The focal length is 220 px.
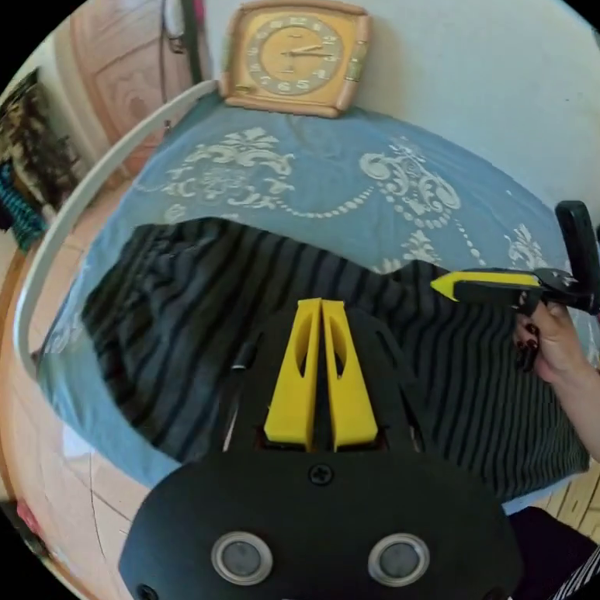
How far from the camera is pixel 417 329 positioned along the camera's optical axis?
26.1 cm

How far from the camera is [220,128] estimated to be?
0.47 meters

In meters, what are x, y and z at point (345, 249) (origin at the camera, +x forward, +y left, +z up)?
(0.353, -0.074, 0.085)

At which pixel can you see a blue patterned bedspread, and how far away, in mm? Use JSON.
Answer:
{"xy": [349, 171], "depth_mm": 424}

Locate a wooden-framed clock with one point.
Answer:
(295, 55)

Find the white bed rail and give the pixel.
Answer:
[62, 218]

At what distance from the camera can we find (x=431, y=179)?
443mm

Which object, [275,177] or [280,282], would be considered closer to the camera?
[280,282]

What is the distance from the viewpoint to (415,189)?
1.388ft

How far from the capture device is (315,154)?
1.444 feet

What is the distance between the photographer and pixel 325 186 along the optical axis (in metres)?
0.40

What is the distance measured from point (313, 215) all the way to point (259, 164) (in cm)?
18.6

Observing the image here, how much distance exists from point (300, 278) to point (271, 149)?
36.5 cm

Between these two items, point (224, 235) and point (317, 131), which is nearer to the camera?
point (224, 235)

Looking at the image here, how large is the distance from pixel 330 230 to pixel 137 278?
0.990 ft

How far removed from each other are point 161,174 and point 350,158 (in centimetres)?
44.2

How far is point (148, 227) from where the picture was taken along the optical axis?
0.878 ft

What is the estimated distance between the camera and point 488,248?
38.3cm

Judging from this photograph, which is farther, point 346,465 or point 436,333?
point 436,333

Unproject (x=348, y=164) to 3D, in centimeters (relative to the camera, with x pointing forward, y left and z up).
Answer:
(43.4, -10.4, 31.1)
